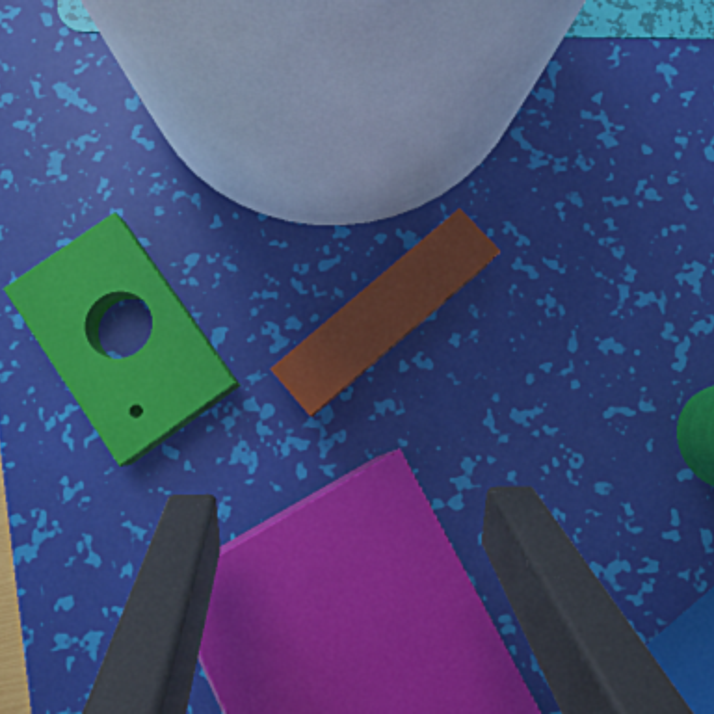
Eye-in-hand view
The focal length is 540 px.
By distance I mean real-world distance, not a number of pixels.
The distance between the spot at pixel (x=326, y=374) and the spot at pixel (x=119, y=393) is 7.2 cm.
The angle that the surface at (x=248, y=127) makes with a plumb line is 1 deg.
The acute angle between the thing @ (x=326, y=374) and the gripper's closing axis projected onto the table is 39 deg.
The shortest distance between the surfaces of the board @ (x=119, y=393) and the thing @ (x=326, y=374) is 1.3 cm.
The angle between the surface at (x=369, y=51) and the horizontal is 90 deg.
